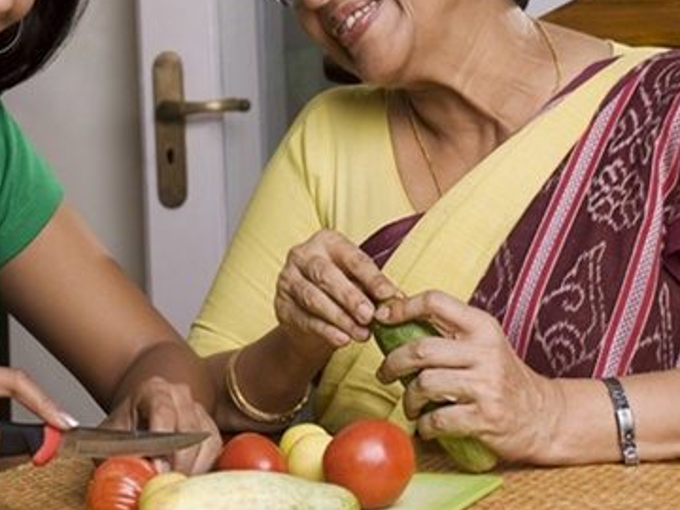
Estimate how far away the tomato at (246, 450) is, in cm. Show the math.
Opposite edges: (216, 461), (286, 462)
True size ≈ 5.4 cm
Apparent size = √((286 − 216)² + (462 − 461)²) = 70 px
Focal length ≈ 1880 px
Depth = focal length × true size / apparent size = 1880 × 5.4 / 70 = 145.0 cm
